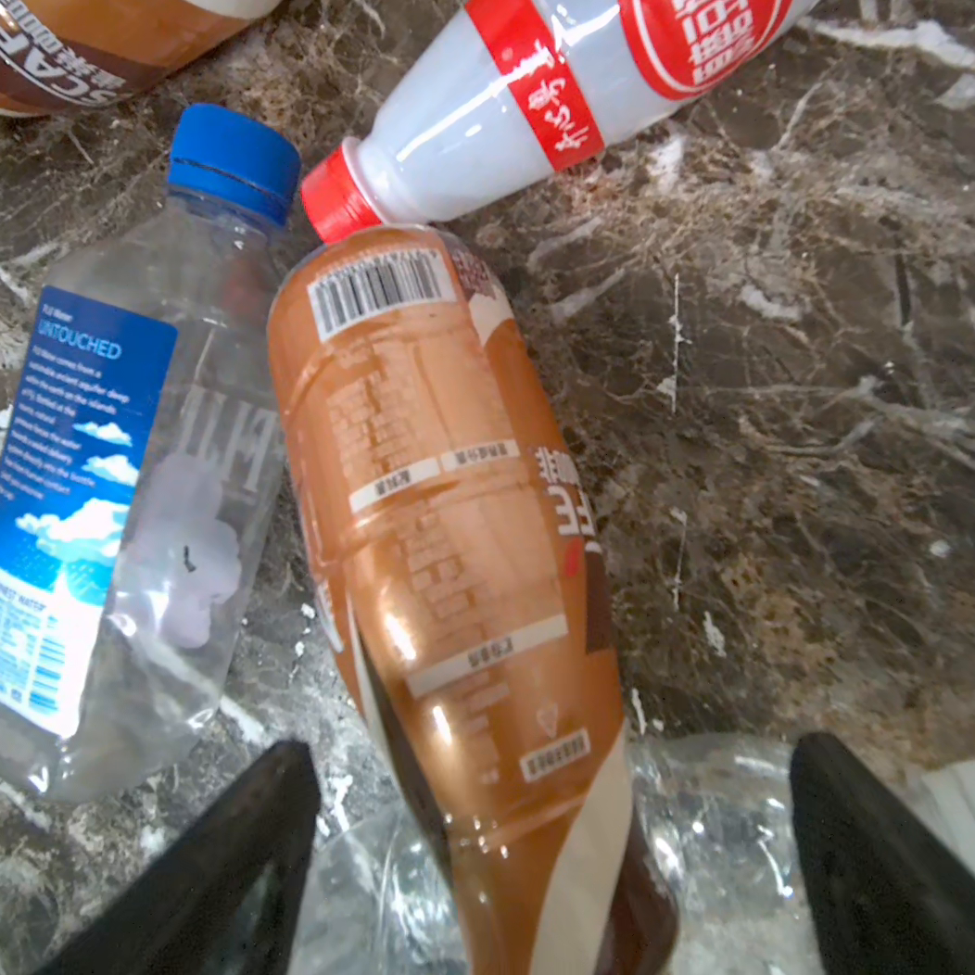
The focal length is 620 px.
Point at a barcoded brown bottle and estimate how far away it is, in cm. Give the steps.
Pixel: (446, 490)
Endpoints: (330, 639), (606, 580)
Span in pixels = sqrt((606 - 330)^2 + (639 - 580)^2) = 282 px
Physical span: about 5.2 cm
Distance = focal length * physical span / span in pixels = 620 * 5.2 / 282 = 11.4 cm
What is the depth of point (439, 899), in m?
0.167
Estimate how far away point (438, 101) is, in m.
0.149
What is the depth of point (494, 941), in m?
0.099
